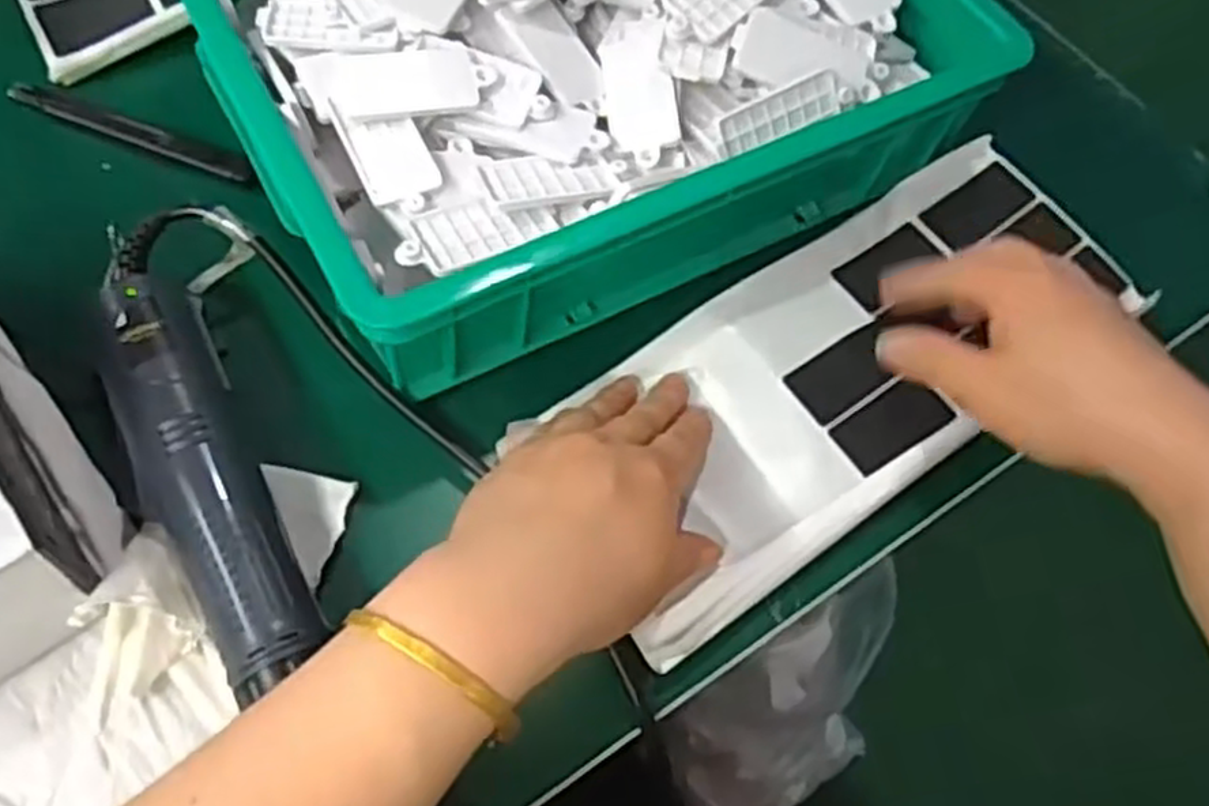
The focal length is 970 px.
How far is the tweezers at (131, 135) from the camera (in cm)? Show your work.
Edges: (9, 87), (254, 177)
True size across the view: about 13.3 cm
Size in the image = sqrt((254 - 9)^2 + (177 - 87)^2) = 261 px
Distance from the camera = focal length * true size / size in the image = 970 * 13.3 / 261 = 49.4 cm
